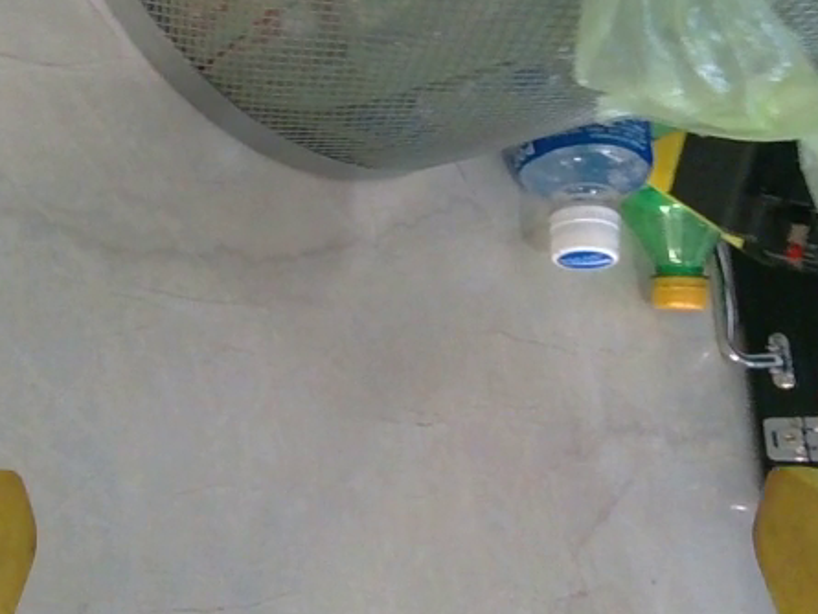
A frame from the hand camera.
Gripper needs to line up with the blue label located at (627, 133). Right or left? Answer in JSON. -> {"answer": "right"}
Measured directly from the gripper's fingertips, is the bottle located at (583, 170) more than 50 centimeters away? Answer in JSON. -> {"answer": false}
